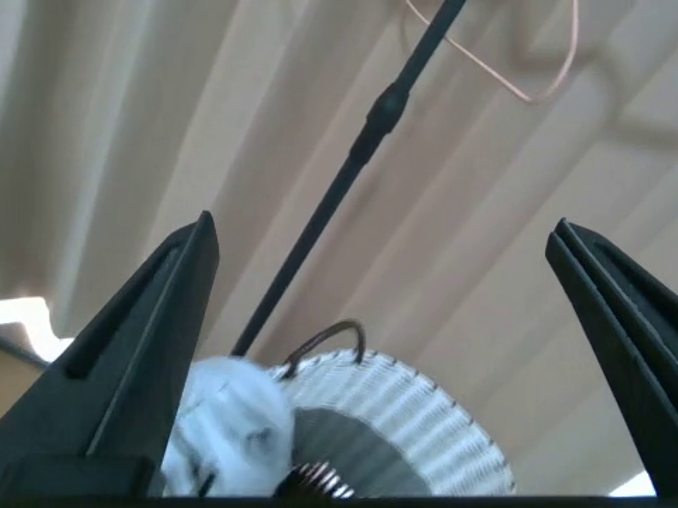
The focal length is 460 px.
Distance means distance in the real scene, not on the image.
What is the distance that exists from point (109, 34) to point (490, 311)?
79.8cm

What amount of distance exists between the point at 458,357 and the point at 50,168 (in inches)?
33.43

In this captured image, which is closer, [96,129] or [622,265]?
[622,265]

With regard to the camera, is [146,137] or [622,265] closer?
[622,265]

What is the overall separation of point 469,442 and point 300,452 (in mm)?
301

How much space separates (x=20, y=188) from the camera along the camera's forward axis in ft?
2.772

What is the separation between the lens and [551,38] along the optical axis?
63.0cm

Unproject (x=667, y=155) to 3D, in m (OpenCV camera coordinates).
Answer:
(0.515, -0.154, 0.698)

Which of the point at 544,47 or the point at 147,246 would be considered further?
the point at 147,246

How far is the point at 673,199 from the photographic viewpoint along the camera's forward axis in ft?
2.400

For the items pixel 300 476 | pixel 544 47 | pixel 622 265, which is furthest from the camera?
pixel 300 476

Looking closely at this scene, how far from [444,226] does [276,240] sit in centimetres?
30.3

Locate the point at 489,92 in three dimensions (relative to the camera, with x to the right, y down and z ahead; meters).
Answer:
(0.224, -0.240, 0.676)

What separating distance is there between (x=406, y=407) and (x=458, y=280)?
0.823ft

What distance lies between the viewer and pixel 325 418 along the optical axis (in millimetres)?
789

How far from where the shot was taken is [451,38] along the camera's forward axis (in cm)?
64.1

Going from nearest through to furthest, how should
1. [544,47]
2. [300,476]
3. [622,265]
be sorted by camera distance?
[622,265] < [544,47] < [300,476]

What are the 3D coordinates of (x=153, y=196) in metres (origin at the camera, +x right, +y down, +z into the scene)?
(-0.327, -0.100, 0.819)

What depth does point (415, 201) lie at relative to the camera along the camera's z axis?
0.776 metres

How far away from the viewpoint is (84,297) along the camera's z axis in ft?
3.137

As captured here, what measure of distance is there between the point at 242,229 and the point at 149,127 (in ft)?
0.749

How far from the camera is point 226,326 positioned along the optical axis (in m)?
0.965

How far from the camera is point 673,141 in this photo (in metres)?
0.685
